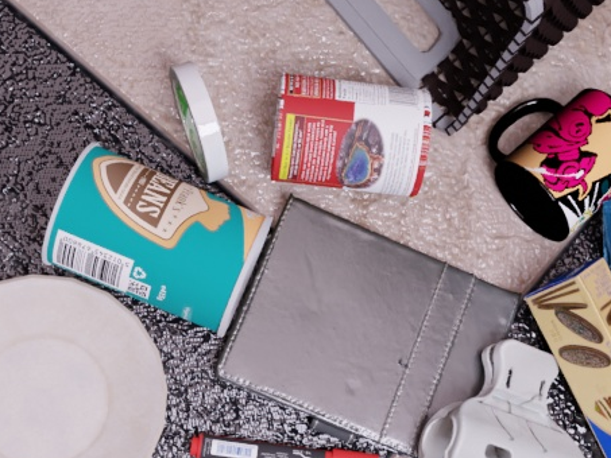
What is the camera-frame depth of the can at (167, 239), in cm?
93.7
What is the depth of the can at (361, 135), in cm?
97.9
